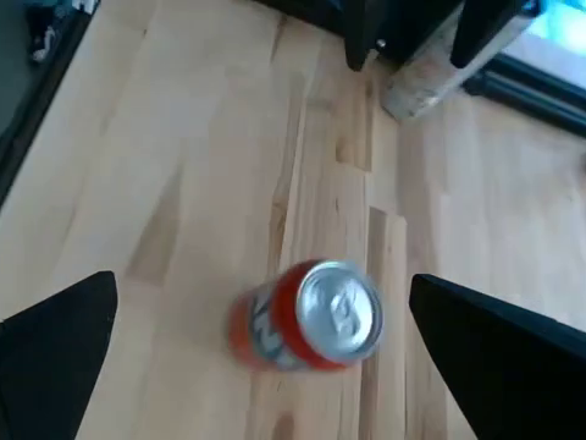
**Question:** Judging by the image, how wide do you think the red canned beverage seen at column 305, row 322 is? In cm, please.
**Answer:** 6.0 centimeters

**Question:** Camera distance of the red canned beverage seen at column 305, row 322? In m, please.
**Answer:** 0.211 meters

